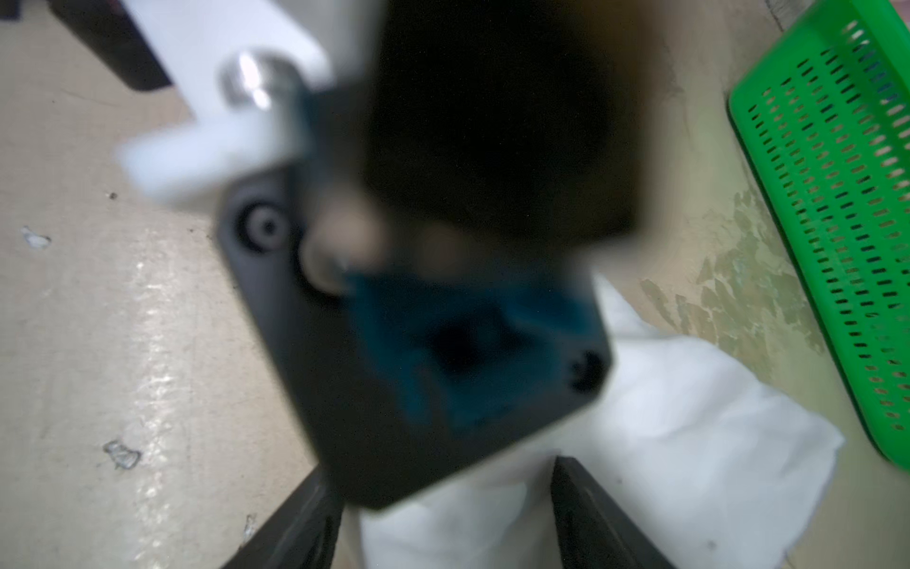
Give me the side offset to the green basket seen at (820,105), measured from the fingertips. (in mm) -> About 253mm to the right.
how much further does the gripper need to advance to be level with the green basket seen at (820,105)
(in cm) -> Estimated 18.7cm.
